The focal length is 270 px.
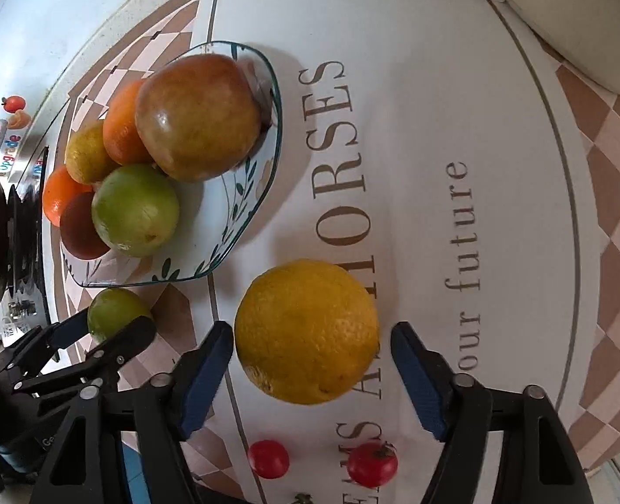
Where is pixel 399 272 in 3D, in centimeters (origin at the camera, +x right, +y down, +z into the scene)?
(4.5, 1.0, 13.1)

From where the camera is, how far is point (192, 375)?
71 mm

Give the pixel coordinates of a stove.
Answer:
(30, 227)

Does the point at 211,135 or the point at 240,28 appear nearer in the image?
the point at 211,135

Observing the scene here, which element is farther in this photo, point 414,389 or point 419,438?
point 419,438

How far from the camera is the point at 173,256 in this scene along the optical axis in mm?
154

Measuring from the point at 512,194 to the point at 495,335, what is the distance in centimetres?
7.5

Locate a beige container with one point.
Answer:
[576,23]

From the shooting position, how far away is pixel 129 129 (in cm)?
12.3

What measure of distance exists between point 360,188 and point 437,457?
176 mm

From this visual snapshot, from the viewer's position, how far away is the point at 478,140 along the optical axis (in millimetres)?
114

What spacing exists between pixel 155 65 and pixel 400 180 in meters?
0.254

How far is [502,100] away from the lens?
10.6 centimetres

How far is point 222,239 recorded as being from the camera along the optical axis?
138mm

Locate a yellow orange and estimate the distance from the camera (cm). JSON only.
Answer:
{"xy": [306, 330], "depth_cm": 8.6}

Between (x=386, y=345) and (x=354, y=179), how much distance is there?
0.089 m

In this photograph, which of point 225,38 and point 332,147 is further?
point 225,38

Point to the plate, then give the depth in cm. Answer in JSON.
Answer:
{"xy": [271, 142], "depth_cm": 12.1}

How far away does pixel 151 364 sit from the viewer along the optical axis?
19.4 centimetres

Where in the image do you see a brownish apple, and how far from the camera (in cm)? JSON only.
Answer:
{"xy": [197, 118], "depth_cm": 9.5}

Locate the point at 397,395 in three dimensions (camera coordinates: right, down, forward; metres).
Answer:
(0.049, 0.081, 0.132)

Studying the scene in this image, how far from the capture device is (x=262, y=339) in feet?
0.296
